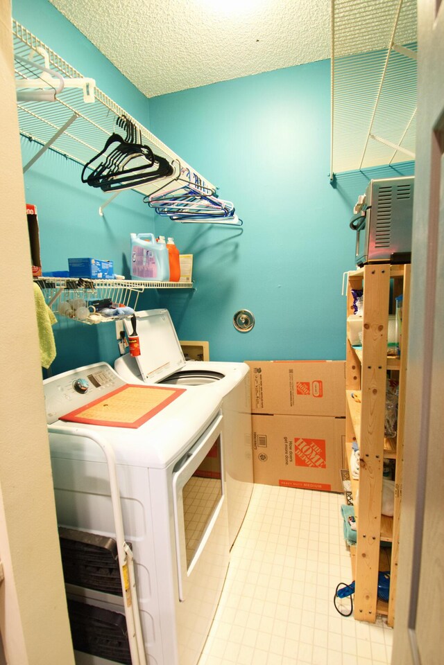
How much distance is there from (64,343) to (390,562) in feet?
6.50

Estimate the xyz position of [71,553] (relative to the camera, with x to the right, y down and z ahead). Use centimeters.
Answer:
(-52, 76, 110)

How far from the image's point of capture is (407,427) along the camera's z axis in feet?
1.99

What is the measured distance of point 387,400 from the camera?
1.46m

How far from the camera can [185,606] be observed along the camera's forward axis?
1145mm

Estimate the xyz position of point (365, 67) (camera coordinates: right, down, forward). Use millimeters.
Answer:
(595, -1102, 1315)

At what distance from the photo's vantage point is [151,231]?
8.68 ft

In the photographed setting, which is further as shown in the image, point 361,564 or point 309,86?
point 309,86

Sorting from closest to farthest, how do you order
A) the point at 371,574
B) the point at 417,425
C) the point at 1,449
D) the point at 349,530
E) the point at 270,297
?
the point at 417,425
the point at 1,449
the point at 371,574
the point at 349,530
the point at 270,297

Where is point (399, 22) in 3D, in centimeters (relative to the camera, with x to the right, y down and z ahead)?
(72, -127, 129)

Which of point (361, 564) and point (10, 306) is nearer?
point (10, 306)

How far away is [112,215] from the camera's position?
2107 millimetres

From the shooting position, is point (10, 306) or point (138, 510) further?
point (138, 510)

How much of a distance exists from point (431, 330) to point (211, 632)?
169cm

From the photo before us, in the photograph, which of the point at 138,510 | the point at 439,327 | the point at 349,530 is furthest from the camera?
the point at 349,530

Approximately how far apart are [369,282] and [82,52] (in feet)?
6.68

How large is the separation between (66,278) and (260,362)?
1534mm

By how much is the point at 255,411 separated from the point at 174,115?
2.40m

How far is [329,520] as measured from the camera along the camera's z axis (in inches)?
80.8

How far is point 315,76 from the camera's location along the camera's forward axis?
218 cm

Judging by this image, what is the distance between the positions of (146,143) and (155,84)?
111 centimetres

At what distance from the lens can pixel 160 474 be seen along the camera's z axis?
100cm

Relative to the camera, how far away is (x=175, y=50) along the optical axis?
2.01 m
